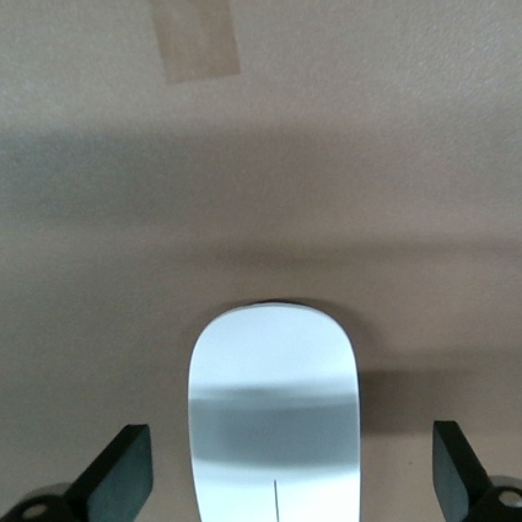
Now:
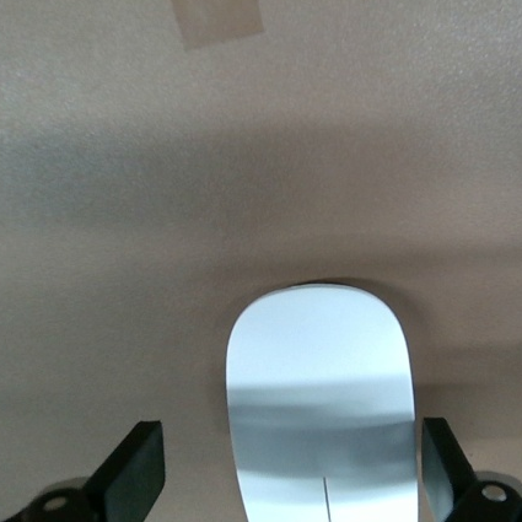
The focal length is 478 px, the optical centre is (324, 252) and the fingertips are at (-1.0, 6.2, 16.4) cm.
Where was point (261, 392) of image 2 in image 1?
[221, 394]
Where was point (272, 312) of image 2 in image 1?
[234, 326]
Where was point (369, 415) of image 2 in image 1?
[320, 416]
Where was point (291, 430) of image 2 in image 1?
[248, 430]
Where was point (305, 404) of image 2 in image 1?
[261, 407]
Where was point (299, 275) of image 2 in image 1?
[260, 293]
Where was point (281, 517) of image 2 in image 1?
[232, 512]
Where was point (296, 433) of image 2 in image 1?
[252, 433]
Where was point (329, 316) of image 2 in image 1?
[286, 330]
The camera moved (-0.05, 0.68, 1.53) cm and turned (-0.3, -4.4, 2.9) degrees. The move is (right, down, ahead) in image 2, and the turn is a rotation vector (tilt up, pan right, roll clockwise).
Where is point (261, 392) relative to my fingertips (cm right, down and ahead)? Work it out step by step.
Match in image 1: (221, 394)
Lens distortion: small
Corrected for the turn = (221, 394) rotated by (0.3, 4.4, -2.9) degrees = (266, 394)
Shift in x = 266 − 261 = 5 px, too small to triangulate
Estimated depth ≈ 15.2 cm
Right of the camera = (x − centre x) × depth / focal length = (261 − 324) × 15.2 / 478 = -2.0 cm
Down from the camera = (y − centre y) × depth / focal length = (392 − 252) × 15.2 / 478 = 4.5 cm
Offset = (right, down, depth) − fingertips = (-2.0, 4.5, 15.2) − (-1.0, 6.2, 16.4) = (-1.0, -1.7, -1.2) cm
Between the fingers? no
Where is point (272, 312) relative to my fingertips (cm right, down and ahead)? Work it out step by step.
Match in image 1: (234, 326)
Lens distortion: small
Corrected for the turn = (234, 326) rotated by (0.3, 4.4, -2.9) degrees = (275, 326)
Shift in y = 326 − 312 = 14 px
Pixels from centre = 326 − 252 = 74 px
Depth = (focal length × move down − pixels from centre × move ahead) / shift = (478 × 0.68 − 74 × 1.53) / 14 = (325.04 − 113.22) / 14 = 211.82 / 14 = 15.1 cm
Right of the camera = (x − centre x) × depth / focal length = (272 − 324) × 15.1 / 478 = -1.6 cm
Down from the camera = (y − centre y) × depth / focal length = (312 − 252) × 15.1 / 478 = 1.9 cm
Offset = (right, down, depth) − fingertips = (-1.6, 1.9, 15.1) − (-1.0, 6.2, 16.4) = (-0.6, -4.3, -1.3) cm
Between the fingers? no
